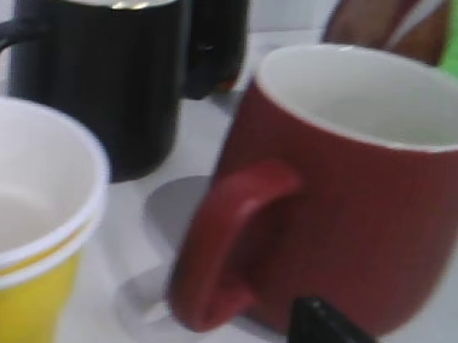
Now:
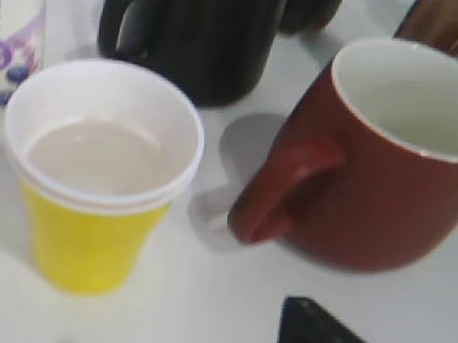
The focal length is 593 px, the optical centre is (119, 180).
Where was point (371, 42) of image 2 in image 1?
[296, 49]
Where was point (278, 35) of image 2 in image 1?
[186, 99]
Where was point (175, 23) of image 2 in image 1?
[60, 78]
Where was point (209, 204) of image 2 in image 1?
[140, 289]
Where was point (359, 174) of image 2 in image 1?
[326, 198]
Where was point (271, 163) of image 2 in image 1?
[209, 204]
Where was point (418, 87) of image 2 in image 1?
[360, 98]
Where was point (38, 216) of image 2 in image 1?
out of view
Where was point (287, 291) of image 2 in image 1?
out of view
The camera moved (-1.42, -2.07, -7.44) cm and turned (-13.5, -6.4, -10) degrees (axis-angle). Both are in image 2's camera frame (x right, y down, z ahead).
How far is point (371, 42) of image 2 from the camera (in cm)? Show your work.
Same point in image 1: (296, 49)
Lens distortion: small
Corrected for the turn = (296, 49) rotated by (13.5, 6.4, 10) degrees = (425, -73)
Parallax in y = -73 − 42 = -115 px
Pixels from centre = -73 − 180 = -253 px
Depth = (focal length × move down − pixels from centre × move ahead) / parallax = (593 × (-2.07) − (-253) × (-7.44)) / (-115) = (-1227.51 − 1882.32) / (-115) = -3109.83 / (-115) = 27.0 cm
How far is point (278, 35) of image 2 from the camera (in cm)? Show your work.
Same point in image 1: (186, 99)
Lens distortion: small
Corrected for the turn = (186, 99) rotated by (13.5, 6.4, 10) degrees = (288, -33)
Parallax in y = -33 − 35 = -68 px
Pixels from centre = -33 − 180 = -213 px
Depth = (focal length × move down − pixels from centre × move ahead) / parallax = (593 × (-2.07) − (-213) × (-7.44)) / (-68) = (-1227.51 − 1584.72) / (-68) = -2812.23 / (-68) = 41.4 cm
